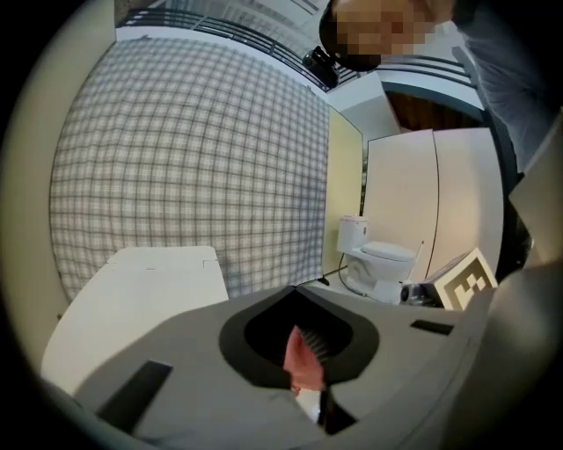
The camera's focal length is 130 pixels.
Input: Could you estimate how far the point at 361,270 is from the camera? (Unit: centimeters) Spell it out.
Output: one hundred five centimetres
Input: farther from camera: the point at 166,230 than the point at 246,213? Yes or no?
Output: no
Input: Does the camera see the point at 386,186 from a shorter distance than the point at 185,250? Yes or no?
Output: no
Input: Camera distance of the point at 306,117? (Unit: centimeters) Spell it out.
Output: eighty-seven centimetres
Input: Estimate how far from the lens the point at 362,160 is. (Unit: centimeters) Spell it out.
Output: one hundred forty-three centimetres
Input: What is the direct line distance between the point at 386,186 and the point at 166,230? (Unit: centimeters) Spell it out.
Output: one hundred ninety-two centimetres
